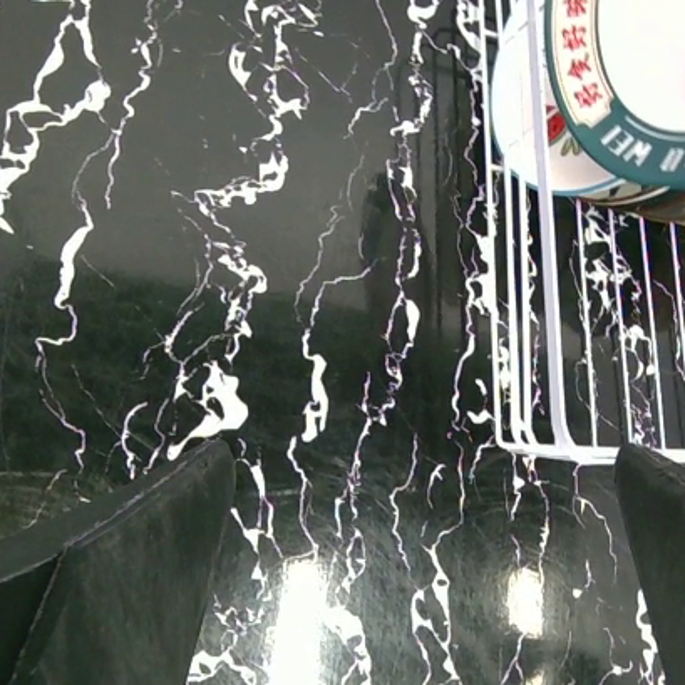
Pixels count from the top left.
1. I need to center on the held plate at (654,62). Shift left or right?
right
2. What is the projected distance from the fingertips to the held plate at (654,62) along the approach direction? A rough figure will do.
roughly 0.26m
